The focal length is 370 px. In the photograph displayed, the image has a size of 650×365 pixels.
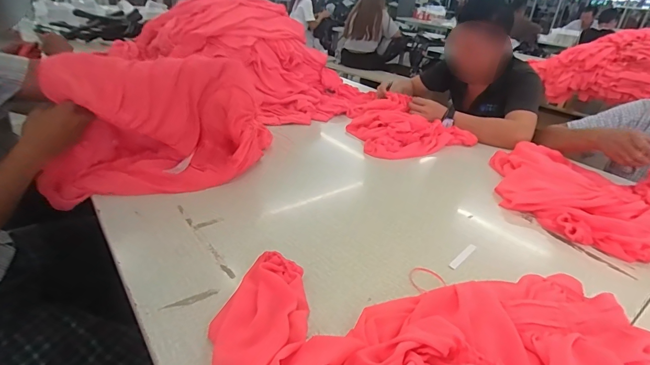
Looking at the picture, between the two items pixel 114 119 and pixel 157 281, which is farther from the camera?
pixel 114 119

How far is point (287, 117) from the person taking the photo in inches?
46.40

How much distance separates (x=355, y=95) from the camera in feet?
4.472

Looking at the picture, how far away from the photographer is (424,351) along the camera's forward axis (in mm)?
435

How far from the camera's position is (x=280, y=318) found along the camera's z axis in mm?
485

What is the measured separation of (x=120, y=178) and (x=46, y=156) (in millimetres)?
122

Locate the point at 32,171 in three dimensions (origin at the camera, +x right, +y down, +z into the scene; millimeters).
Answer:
(-515, -20, 654)

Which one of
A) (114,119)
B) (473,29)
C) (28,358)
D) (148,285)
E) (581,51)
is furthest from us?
(581,51)

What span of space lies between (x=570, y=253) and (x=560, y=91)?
5.837 ft

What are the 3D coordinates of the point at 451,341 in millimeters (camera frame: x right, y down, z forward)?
(152, 190, 444)

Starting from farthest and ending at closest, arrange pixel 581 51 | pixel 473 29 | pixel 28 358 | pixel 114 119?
pixel 581 51, pixel 473 29, pixel 114 119, pixel 28 358

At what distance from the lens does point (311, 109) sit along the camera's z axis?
3.902ft

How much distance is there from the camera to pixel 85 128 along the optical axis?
694 mm

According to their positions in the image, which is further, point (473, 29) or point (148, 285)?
point (473, 29)

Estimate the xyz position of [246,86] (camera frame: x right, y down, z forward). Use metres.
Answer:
(-0.168, -0.206, 0.796)

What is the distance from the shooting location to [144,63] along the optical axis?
80.8 cm

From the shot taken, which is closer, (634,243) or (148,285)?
(148,285)

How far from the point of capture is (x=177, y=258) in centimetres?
59.2

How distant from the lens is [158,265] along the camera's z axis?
0.579 meters

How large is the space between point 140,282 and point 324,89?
0.988m

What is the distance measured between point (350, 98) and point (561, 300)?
37.89 inches

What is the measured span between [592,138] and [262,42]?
3.235 ft

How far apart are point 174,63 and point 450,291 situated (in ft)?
2.232
